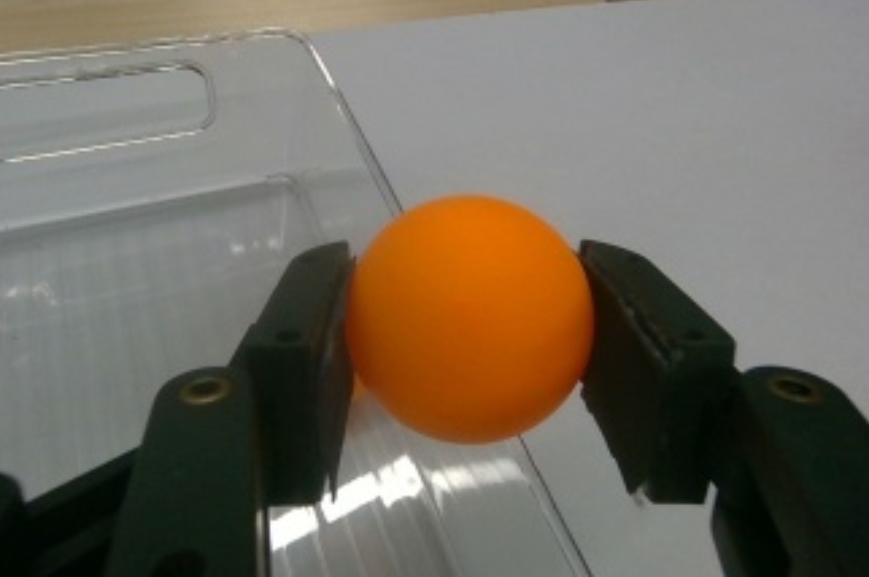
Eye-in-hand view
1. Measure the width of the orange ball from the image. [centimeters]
3.4
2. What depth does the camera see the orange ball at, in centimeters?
7.1
